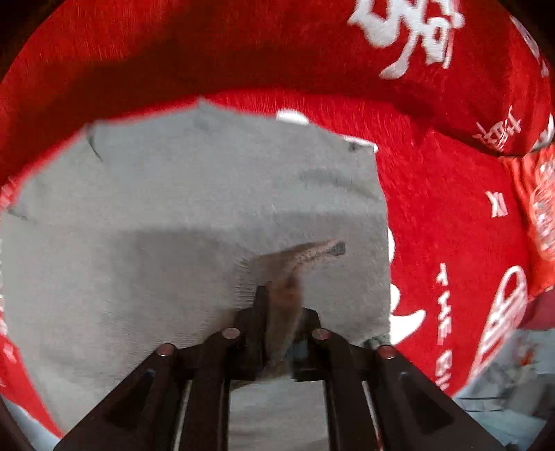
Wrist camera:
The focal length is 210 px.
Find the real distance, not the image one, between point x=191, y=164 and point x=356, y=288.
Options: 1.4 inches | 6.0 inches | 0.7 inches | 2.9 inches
6.0 inches

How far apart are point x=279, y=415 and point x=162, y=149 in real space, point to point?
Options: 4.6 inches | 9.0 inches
9.0 inches

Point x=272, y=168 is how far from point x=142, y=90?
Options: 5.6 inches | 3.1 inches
5.6 inches

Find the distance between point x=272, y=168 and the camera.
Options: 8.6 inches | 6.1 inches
6.1 inches

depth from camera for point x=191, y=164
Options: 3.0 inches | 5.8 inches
5.8 inches

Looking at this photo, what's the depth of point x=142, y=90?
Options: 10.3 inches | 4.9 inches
4.9 inches

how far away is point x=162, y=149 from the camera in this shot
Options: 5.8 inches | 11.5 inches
5.8 inches

